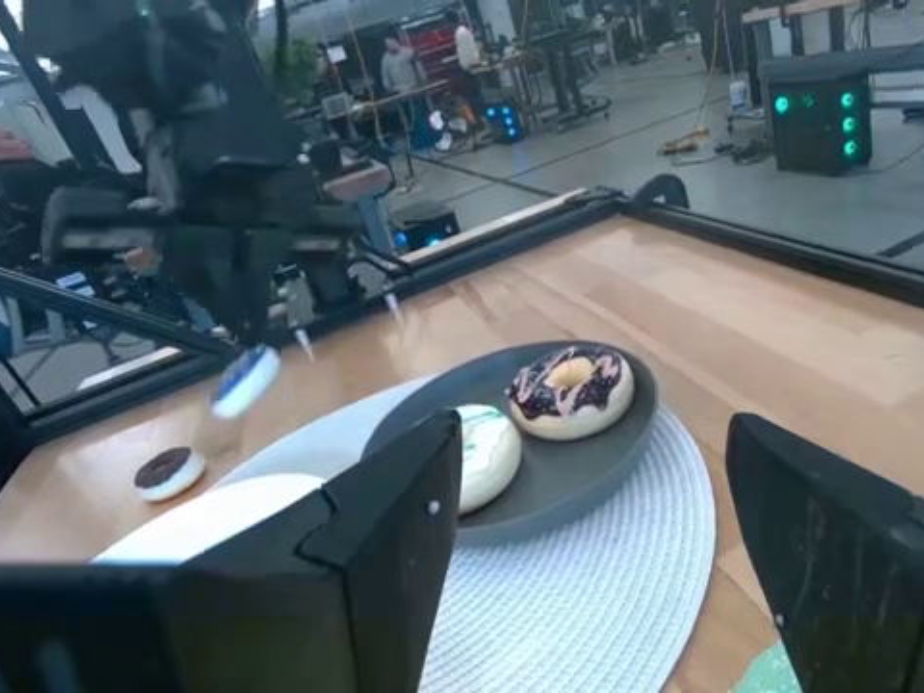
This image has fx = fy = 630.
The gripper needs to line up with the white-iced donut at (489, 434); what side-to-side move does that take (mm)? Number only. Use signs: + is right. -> -40
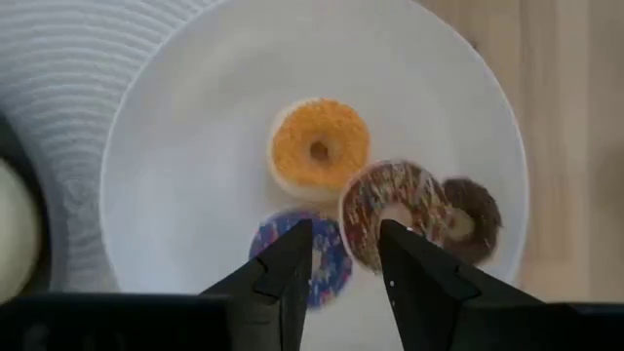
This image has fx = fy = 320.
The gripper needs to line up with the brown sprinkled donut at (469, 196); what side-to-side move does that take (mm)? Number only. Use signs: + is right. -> 63
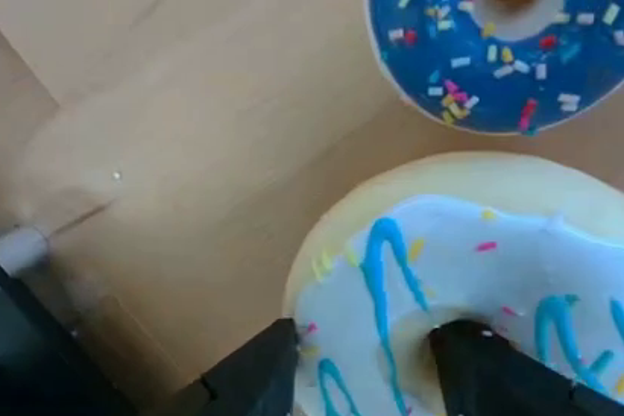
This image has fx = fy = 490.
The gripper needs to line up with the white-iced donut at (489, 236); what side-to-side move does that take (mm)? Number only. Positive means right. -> 24
